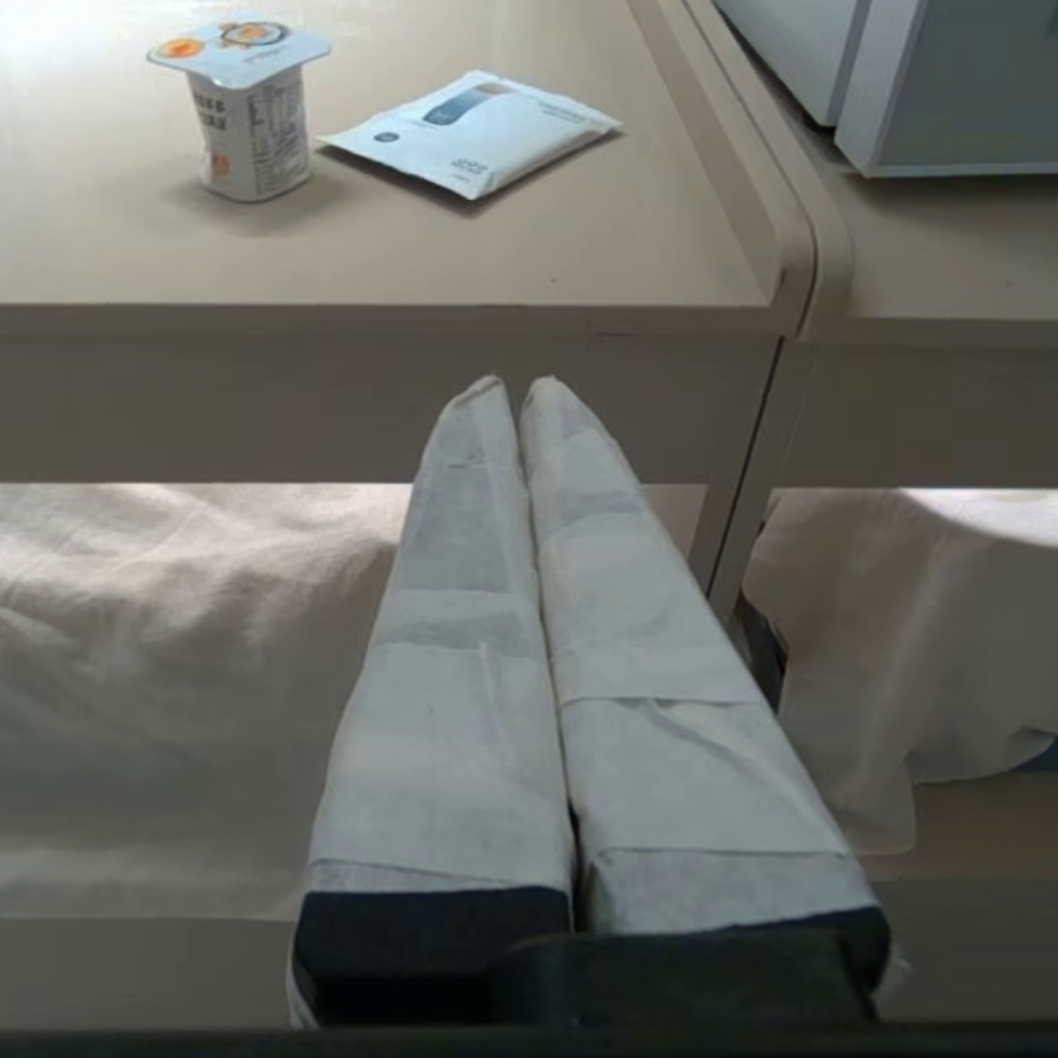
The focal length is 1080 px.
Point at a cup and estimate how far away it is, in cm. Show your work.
Location: (245, 108)
Endpoints: (223, 20), (299, 185)
Apparent size = sqrt((299 - 223)**2 + (185 - 20)**2) = 182 px
Physical size ~ 7.8 cm
Depth = focal length * physical size / apparent size = 1080 * 7.8 / 182 = 46.3 cm
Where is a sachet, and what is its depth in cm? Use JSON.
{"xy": [472, 132], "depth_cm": 52.6}
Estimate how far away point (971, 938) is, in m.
0.85
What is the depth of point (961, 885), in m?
0.80
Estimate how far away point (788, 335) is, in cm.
43.9
